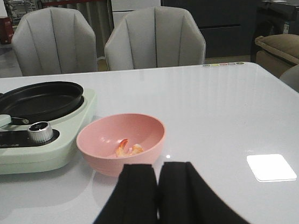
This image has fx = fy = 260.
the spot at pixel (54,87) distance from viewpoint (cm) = 56.7
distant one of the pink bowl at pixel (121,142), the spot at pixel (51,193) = pink bowl at pixel (121,142)
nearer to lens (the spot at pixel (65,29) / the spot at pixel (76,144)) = spot at pixel (76,144)
